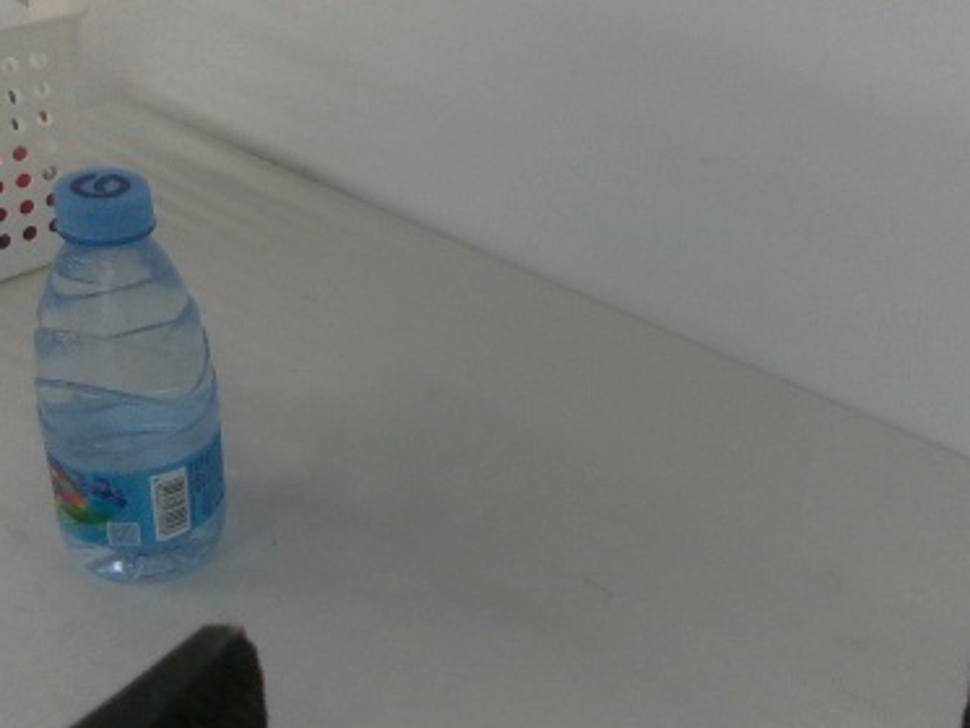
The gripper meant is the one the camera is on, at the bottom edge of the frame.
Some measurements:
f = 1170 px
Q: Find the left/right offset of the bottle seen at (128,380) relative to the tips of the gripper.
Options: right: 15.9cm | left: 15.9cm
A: left: 15.9cm
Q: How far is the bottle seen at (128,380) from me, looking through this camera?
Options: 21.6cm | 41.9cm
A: 41.9cm
